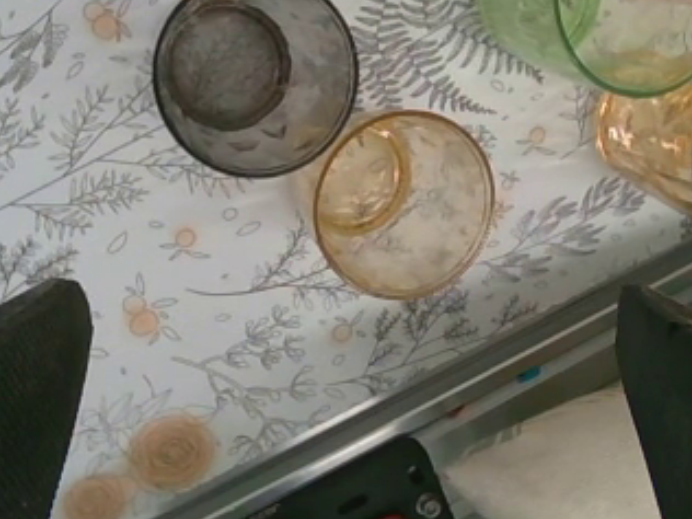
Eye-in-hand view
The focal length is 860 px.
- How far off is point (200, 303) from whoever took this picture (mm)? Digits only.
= 394
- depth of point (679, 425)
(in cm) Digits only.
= 12.6
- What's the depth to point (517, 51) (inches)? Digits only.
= 14.8
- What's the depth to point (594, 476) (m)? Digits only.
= 0.340
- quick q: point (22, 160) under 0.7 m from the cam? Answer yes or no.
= yes
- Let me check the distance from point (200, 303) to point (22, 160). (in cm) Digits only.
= 10.0
